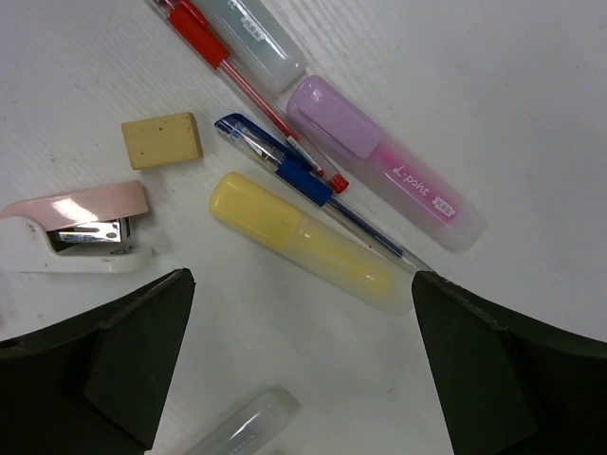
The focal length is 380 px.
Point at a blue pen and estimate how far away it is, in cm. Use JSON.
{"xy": [313, 193], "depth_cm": 18.5}
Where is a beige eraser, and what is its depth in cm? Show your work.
Pixel: (161, 140)
Edge pixels: (126, 147), (198, 134)
Span in pixels = √((198 − 126)² + (147 − 134)²) = 73 px
Real span ≈ 3.3 cm
Distance from the camera = focal length × real span / span in pixels = 380 × 3.3 / 73 = 17.2 cm
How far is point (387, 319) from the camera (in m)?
0.207
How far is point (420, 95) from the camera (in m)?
0.185
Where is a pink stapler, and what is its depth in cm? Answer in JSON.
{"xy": [82, 228], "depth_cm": 16.8}
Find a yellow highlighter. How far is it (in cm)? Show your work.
Pixel: (303, 242)
Edge pixels: (302, 267), (326, 225)
Span in pixels = √((326 − 302)² + (267 − 225)²) = 48 px
Real span ≈ 2.4 cm
Distance from the camera = focal length × real span / span in pixels = 380 × 2.4 / 48 = 19.0 cm
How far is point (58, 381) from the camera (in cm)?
7.0
